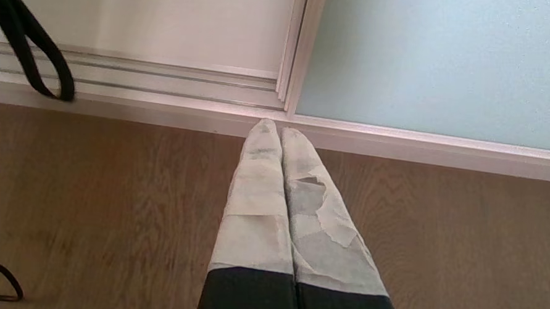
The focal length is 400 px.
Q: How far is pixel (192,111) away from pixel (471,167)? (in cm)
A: 53.7 centimetres
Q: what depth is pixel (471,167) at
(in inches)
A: 31.1 inches
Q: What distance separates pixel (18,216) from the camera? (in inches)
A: 24.9 inches
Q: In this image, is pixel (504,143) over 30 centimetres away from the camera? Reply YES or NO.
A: YES
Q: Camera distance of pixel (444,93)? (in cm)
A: 61.7 centimetres
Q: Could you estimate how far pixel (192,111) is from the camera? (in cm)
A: 70.4 centimetres
